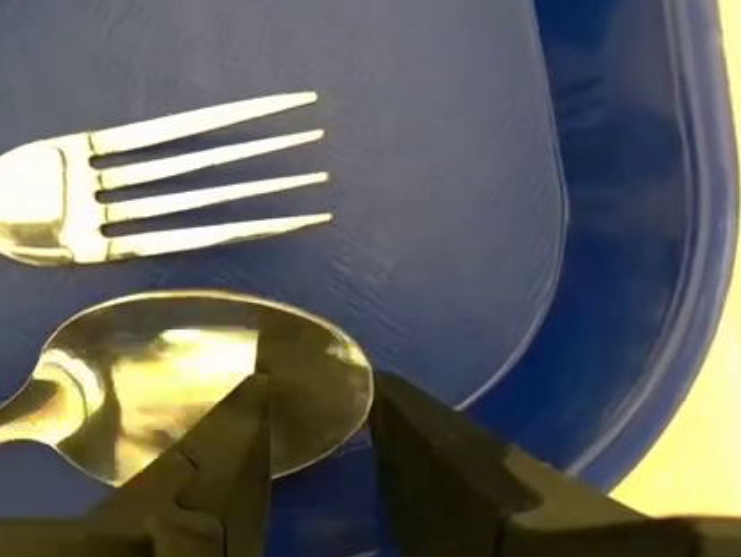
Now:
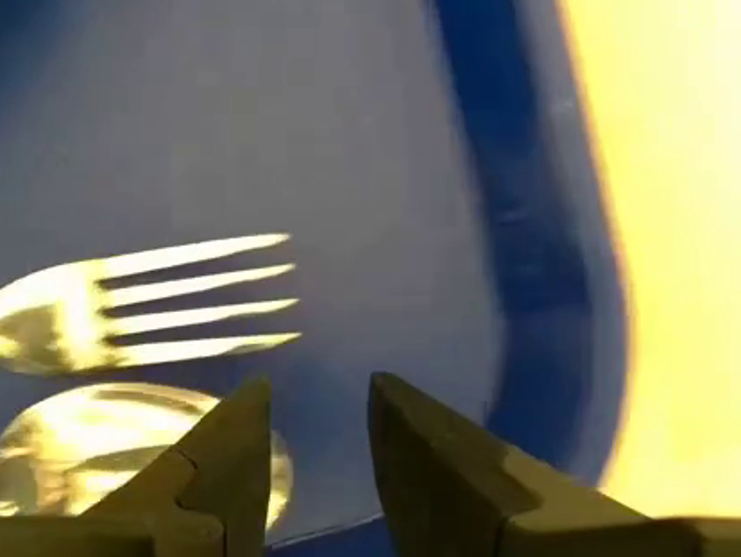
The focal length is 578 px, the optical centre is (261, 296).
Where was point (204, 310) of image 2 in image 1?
[216, 191]
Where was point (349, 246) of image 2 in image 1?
[386, 115]
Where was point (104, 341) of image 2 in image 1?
[102, 229]
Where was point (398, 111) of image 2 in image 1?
out of view
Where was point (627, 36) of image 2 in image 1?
out of view
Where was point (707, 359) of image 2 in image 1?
out of view
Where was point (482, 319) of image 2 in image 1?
[539, 202]
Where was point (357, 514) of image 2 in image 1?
hidden
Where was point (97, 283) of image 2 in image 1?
[91, 161]
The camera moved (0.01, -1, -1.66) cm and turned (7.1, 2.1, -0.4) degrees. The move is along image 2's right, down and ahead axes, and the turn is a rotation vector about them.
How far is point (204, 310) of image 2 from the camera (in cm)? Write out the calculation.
Match in image 1: (216, 191)
Lens distortion: small
Corrected for the turn = (216, 191) rotated by (-7.1, -2.1, 0.4) degrees = (196, 263)
Shift in y = 263 − 310 = -47 px
Pixels from centre = 263 − 296 = -33 px
Depth = (focal length × move down − pixels from centre × move ahead) / shift = (578 × (-1) − (-33) × (-1.66)) / (-47) = (-578 − 54.78) / (-47) = -632.78 / (-47) = 13.5 cm
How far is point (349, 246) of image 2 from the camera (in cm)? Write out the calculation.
Match in image 1: (386, 115)
Lens distortion: small
Corrected for the turn = (386, 115) rotated by (-7.1, -2.1, 0.4) degrees = (362, 193)
Shift in y = 193 − 246 = -53 px
Pixels from centre = 193 − 296 = -103 px
Depth = (focal length × move down − pixels from centre × move ahead) / shift = (578 × (-1) − (-103) × (-1.66)) / (-53) = (-578 − 170.98) / (-53) = -748.98 / (-53) = 14.1 cm
